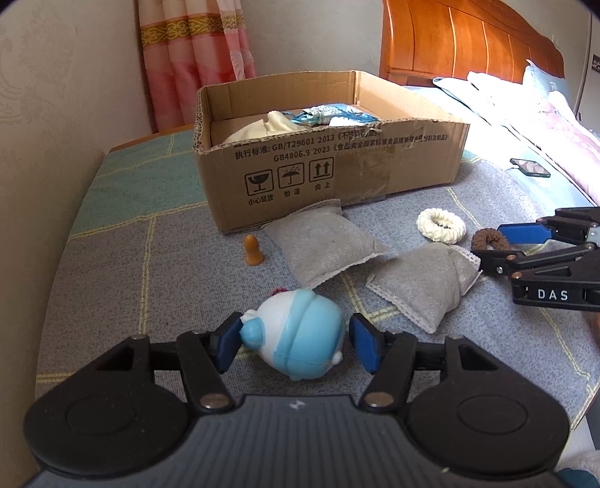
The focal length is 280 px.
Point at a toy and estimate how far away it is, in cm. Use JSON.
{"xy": [296, 329], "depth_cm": 11.8}
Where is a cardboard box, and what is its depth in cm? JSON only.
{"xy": [255, 182], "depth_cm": 19.6}
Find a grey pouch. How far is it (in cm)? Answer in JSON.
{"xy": [426, 282], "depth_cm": 16.4}
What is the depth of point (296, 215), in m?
0.215
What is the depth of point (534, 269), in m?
0.121
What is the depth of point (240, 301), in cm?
18.4
